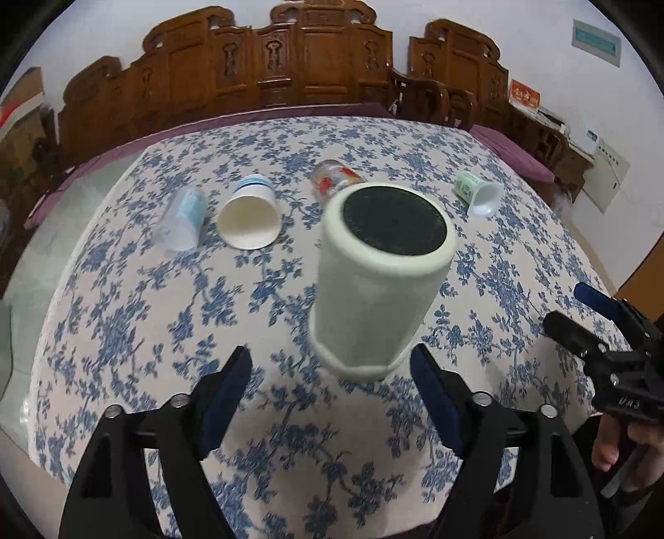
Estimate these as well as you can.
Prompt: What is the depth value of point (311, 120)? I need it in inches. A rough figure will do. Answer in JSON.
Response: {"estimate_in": 22}

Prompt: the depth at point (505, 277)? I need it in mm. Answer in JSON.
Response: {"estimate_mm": 276}

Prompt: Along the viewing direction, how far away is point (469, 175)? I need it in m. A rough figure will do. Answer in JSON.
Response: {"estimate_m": 0.34}

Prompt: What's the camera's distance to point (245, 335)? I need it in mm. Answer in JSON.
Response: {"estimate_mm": 220}

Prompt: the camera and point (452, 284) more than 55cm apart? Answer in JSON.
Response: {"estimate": false}

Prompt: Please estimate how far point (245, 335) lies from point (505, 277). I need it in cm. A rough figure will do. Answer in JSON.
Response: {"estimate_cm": 31}

